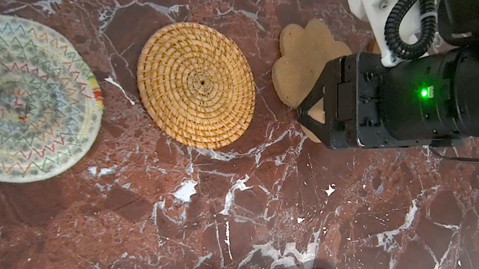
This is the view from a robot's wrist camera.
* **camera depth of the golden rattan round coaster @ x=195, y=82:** 286 mm.
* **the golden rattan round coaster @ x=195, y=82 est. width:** 105 mm.
